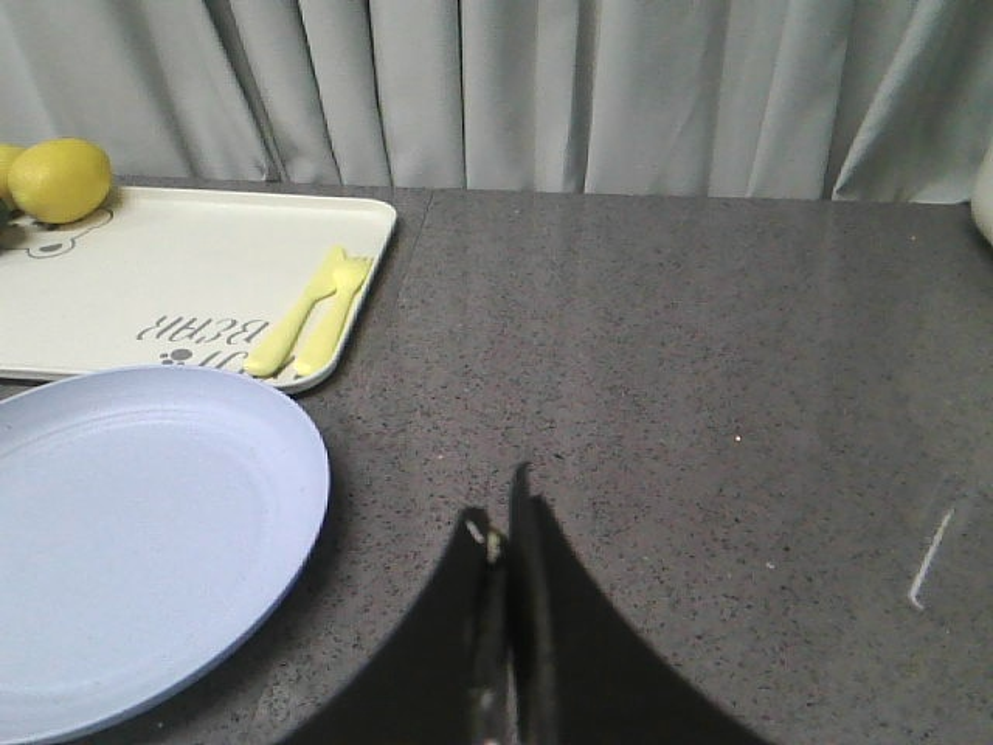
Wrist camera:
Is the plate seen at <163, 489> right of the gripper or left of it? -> left
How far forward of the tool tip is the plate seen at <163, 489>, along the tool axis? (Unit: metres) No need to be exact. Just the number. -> 0.26
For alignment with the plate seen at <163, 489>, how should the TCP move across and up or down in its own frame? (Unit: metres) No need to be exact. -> left: 0.18; down: 0.14
